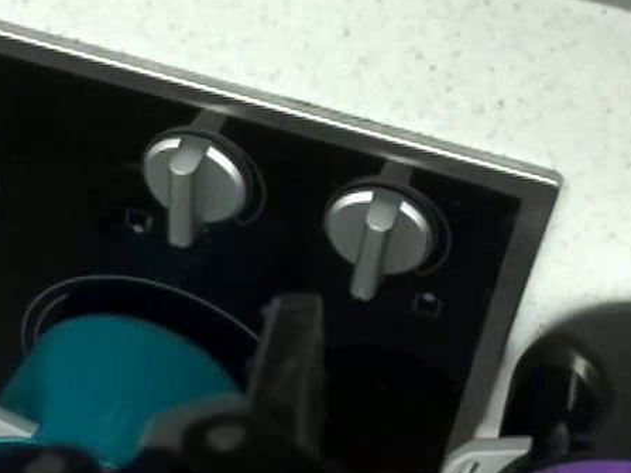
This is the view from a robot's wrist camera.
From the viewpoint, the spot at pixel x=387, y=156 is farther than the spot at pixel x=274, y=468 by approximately 10.7 inches.
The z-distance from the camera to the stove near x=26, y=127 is 16.9 inches.
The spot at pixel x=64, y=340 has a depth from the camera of 18.5 inches.
